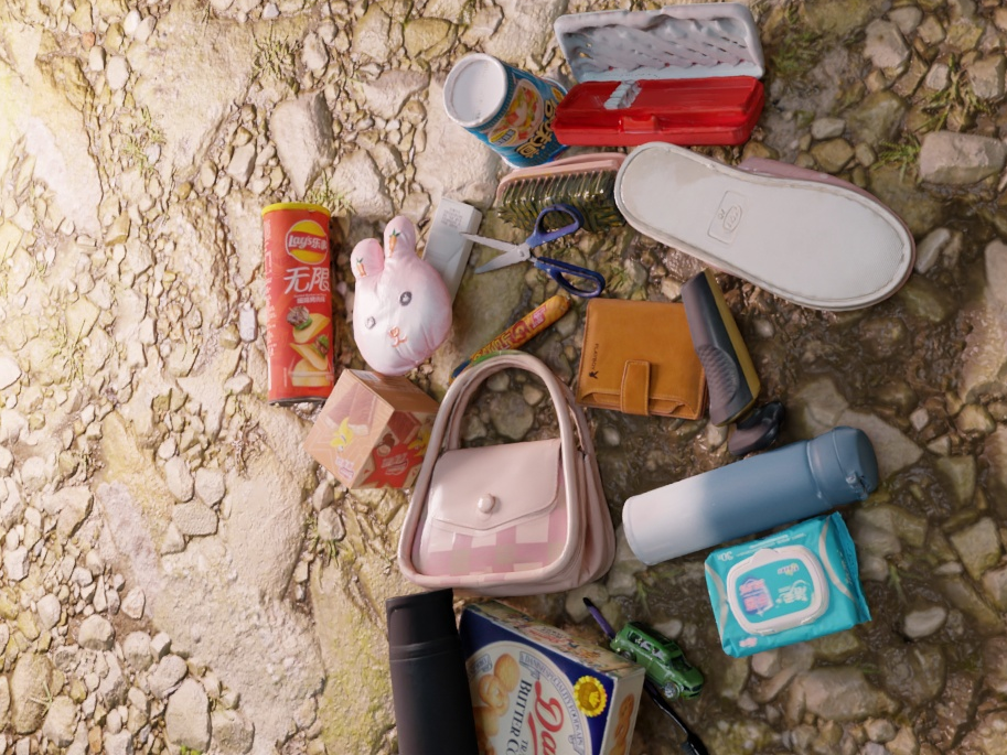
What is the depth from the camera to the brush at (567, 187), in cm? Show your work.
Edges: (493, 199), (614, 199)
True span parallel to the image plane ≈ 11.7 cm
Apparent span = 614 − 493 = 121 px
Focal length ≈ 1010 px
Depth = focal length × true span ÷ apparent span = 1010 × 11.7 ÷ 121 = 97.7 cm
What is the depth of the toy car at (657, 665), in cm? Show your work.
Edges: (622, 627), (699, 694)
True span parallel to the image plane ≈ 9.0 cm
Apparent span = √((699 − 622)² + (694 − 627)²) = 102 px
Depth = focal length × true span ÷ apparent span = 1010 × 9.0 ÷ 102 = 89.1 cm
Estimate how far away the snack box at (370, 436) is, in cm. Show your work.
Edges: (404, 377), (345, 486)
True span parallel to the image plane ≈ 12.5 cm
Apparent span = √((404 − 345)² + (486 − 377)²) = 124 px
Depth = focal length × true span ÷ apparent span = 1010 × 12.5 ÷ 124 = 101.8 cm
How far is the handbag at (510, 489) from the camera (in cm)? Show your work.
Edges: (509, 350), (509, 597)
True span parallel to the image plane ≈ 23.5 cm
Apparent span = 597 − 350 = 247 px
Depth = focal length × true span ÷ apparent span = 1010 × 23.5 ÷ 247 = 96.1 cm
